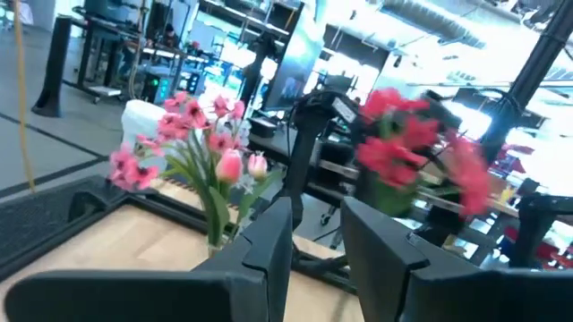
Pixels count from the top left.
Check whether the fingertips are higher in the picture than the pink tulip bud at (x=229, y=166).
no
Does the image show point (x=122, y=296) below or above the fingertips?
below
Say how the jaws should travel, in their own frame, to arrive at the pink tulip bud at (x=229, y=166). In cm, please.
left by 8.3 centimetres, down by 6.8 centimetres, forward by 23.3 centimetres
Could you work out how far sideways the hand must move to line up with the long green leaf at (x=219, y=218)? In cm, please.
left by 11.0 centimetres
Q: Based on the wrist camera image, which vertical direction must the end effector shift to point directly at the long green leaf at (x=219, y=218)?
down
